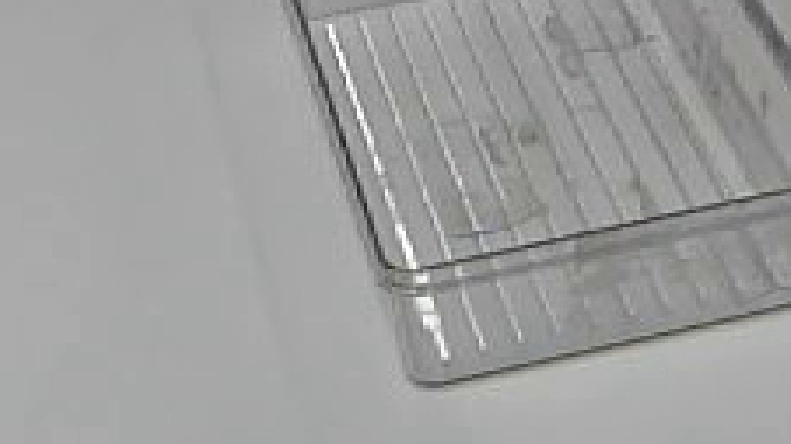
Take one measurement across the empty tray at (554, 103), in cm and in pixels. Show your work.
Actual size: about 13.4 cm
Edges: (342, 157), (767, 16)
Apparent size = sqrt((767 - 342)^2 + (157 - 16)^2) = 448 px
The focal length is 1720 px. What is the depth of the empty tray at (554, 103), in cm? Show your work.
Distance = focal length * actual size / apparent size = 1720 * 13.4 / 448 = 51.4 cm
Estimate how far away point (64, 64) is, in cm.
57.0
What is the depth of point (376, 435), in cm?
46.5
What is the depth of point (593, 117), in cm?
54.9
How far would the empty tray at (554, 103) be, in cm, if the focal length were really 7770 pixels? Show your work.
Distance = focal length * actual size / apparent size = 7770 * 13.4 / 448 = 232.4 cm
